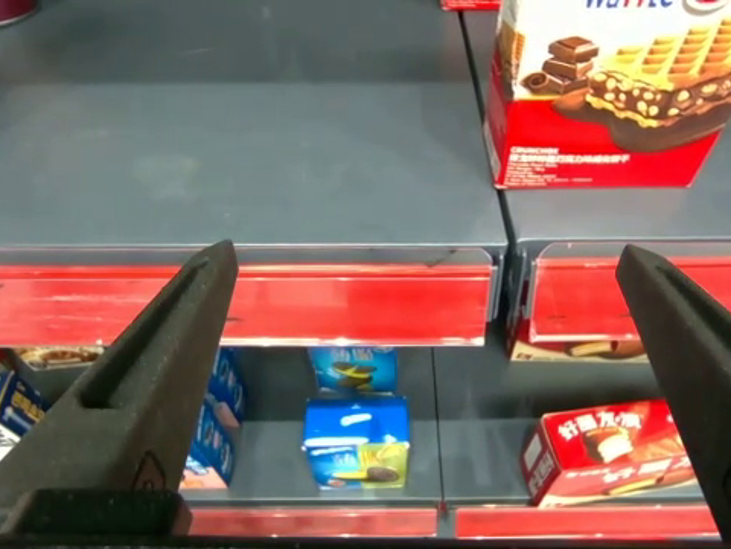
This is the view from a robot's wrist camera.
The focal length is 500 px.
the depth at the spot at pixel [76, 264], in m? Roughly 0.229 m from the viewpoint.
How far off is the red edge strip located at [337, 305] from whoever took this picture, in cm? It's 22.5 cm away.
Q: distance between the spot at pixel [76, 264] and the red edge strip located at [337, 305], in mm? Approximately 117 mm.
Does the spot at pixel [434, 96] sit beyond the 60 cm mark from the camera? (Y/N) N.
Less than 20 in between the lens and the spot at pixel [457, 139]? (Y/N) Y.
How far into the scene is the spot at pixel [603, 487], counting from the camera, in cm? Depth: 47.6 cm.
